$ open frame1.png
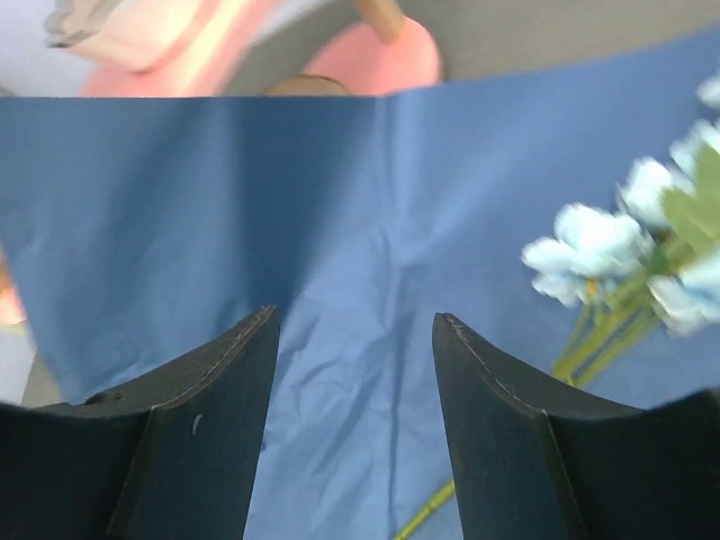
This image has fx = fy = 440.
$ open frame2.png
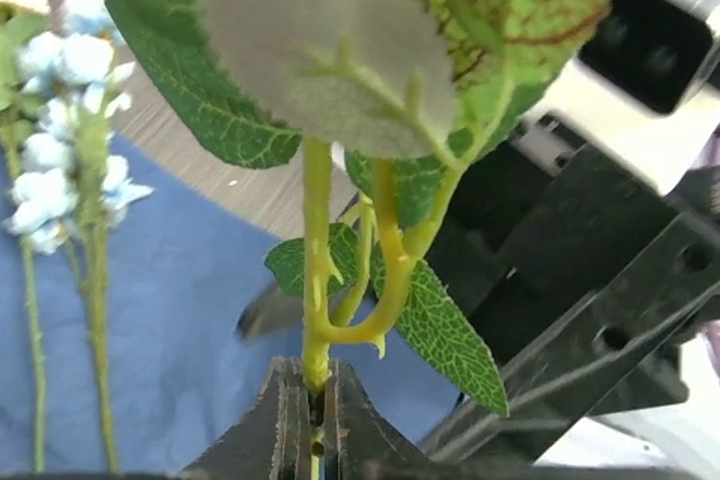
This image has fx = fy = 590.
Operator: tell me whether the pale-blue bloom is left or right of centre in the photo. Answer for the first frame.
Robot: Right
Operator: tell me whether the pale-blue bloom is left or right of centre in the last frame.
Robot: Left
